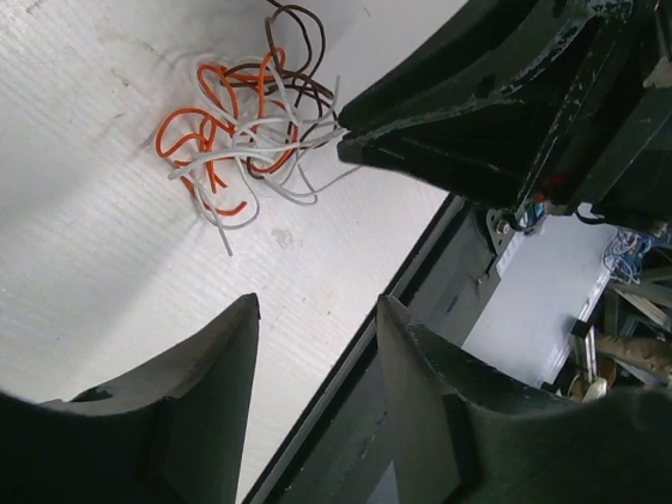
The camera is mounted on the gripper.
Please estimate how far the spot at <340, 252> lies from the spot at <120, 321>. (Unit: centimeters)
14.2
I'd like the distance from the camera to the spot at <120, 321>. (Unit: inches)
8.1
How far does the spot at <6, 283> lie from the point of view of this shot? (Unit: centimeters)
16.7
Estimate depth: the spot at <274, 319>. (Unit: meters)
0.278
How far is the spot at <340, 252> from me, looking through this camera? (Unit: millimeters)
302
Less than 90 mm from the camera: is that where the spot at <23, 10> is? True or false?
false
